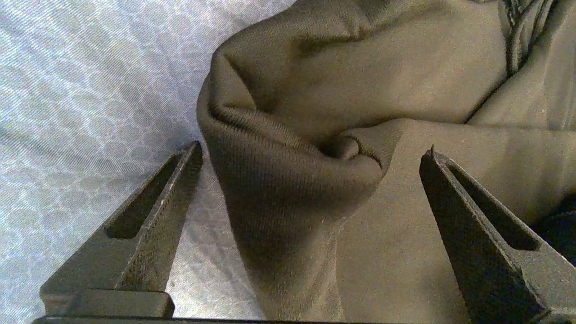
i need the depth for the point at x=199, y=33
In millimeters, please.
approximately 122 mm
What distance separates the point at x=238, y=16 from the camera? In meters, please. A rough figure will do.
approximately 0.13 m
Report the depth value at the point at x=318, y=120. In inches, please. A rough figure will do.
approximately 5 in
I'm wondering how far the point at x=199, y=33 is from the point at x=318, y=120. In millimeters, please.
approximately 63 mm
